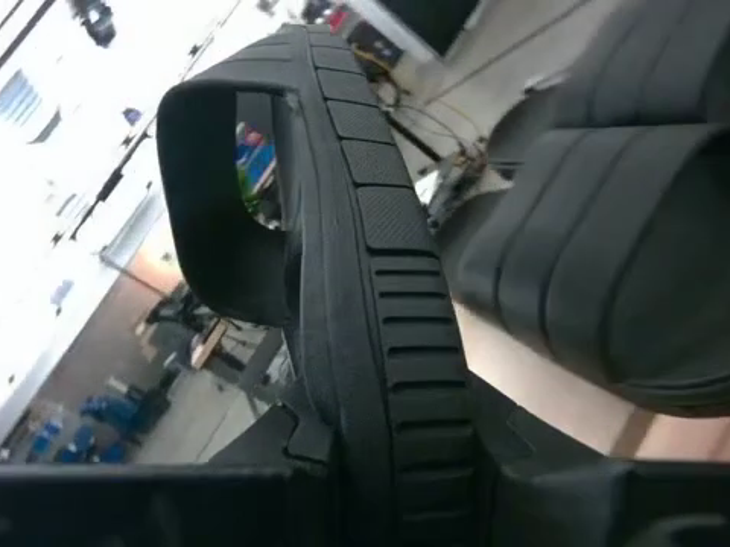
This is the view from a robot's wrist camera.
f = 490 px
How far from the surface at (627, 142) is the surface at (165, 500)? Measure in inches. 8.5 in
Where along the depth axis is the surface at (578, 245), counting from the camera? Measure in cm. 19.1 cm
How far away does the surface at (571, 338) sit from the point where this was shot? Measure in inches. 7.3 in
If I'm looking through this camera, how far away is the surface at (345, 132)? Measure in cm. 9.8 cm
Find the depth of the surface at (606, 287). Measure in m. 0.176 m
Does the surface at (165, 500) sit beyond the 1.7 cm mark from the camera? yes
